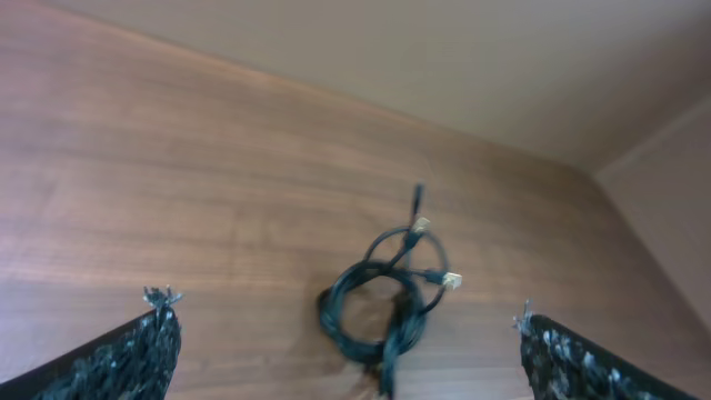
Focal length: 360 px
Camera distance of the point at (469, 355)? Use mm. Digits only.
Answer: 422
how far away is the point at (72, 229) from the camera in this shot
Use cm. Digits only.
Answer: 31
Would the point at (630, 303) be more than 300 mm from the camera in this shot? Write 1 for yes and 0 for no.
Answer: 1
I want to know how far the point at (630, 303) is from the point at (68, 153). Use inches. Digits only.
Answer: 35
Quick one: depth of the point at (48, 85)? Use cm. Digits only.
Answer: 39
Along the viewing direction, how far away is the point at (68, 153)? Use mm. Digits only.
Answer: 351
